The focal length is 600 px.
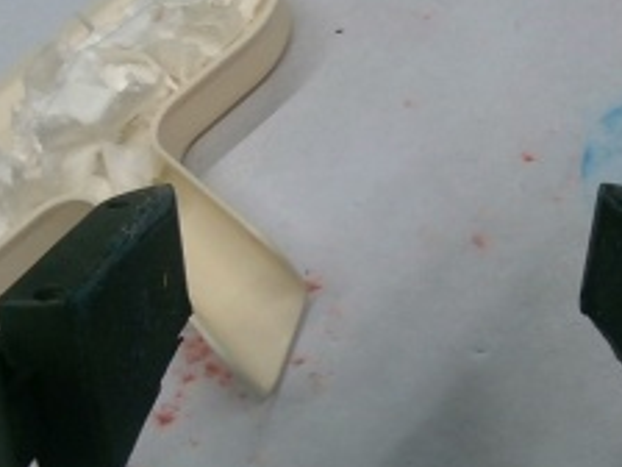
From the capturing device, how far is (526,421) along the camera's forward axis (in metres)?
0.131

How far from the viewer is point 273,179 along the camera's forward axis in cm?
18.8

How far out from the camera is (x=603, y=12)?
0.603 feet

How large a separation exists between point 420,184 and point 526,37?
0.062 metres

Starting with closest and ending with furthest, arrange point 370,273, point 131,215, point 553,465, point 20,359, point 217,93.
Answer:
point 20,359 → point 131,215 → point 553,465 → point 370,273 → point 217,93

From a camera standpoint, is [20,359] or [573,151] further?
[573,151]

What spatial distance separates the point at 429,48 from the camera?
0.647 feet

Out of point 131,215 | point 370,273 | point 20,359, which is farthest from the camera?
point 370,273

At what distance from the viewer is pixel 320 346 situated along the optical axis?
0.508ft

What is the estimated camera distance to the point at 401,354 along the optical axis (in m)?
0.147

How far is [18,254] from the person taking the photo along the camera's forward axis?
186 millimetres

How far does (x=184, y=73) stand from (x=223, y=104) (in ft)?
0.066

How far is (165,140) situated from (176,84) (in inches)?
1.09

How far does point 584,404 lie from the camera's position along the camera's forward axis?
0.129 m

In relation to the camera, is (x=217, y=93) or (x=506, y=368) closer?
(x=506, y=368)

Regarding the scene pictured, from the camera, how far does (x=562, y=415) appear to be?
5.09 inches

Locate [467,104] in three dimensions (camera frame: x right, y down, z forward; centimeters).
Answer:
(4.7, -3.9, 18.1)

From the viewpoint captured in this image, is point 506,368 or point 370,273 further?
point 370,273

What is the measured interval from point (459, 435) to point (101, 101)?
0.470 feet

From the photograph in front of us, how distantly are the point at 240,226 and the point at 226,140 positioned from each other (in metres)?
0.040

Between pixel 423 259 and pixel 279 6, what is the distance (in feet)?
0.332

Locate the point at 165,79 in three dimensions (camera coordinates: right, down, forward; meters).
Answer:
(-0.048, -0.051, 0.207)

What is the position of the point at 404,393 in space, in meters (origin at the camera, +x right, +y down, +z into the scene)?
(0.022, 0.038, 0.142)
